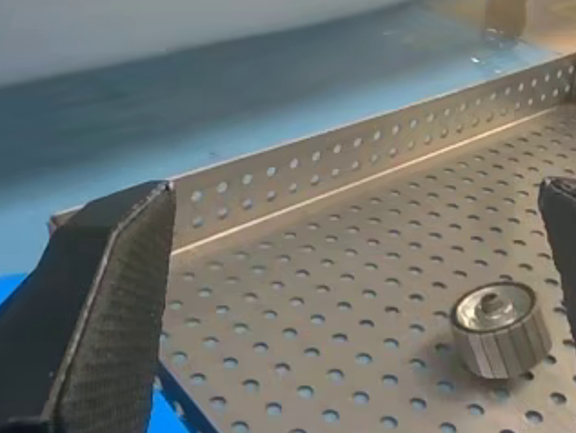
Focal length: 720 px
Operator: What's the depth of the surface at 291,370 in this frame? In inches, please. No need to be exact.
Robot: around 12 in
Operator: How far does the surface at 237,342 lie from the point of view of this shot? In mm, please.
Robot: around 306 mm
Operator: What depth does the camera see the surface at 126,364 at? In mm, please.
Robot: around 81 mm
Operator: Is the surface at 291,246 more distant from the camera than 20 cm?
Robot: yes
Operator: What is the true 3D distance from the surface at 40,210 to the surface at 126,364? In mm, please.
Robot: around 333 mm
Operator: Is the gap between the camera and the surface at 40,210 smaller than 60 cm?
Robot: yes
